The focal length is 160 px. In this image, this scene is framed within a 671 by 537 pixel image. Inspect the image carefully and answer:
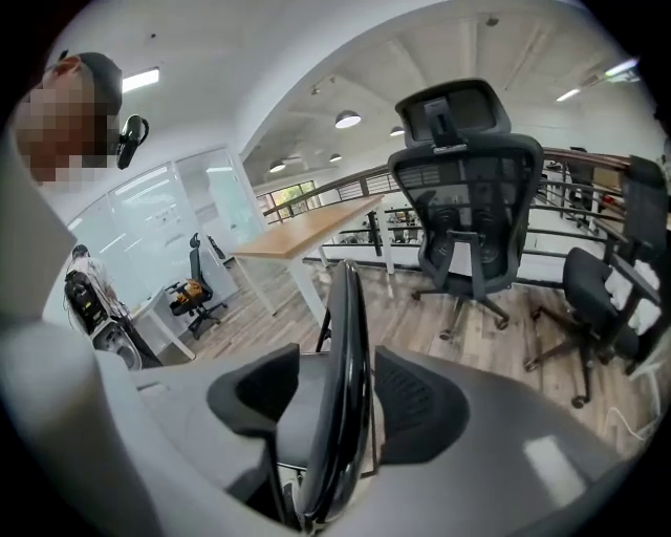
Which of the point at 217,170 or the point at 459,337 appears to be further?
the point at 217,170

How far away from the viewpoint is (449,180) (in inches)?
17.04

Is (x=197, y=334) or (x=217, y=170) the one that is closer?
(x=197, y=334)

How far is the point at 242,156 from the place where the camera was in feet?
7.307

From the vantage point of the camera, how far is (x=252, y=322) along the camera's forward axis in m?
1.499

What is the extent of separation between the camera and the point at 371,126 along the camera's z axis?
176.69 inches

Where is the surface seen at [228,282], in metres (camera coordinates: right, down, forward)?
(-1.782, 0.243, 2.225)

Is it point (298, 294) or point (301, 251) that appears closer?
point (301, 251)

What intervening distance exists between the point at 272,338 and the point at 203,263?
5.664ft

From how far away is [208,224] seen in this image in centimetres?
329.7

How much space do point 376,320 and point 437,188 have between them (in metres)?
0.906

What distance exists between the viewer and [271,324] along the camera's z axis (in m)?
1.387

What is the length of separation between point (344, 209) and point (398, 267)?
83.5 cm

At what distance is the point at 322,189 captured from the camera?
172.7 cm

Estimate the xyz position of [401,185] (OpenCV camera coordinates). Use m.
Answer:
(0.251, -0.335, 0.575)

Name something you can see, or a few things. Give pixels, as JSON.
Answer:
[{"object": "backrest", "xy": [342, 379]}]

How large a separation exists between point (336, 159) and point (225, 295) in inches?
244.96

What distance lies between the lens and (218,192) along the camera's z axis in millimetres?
2517
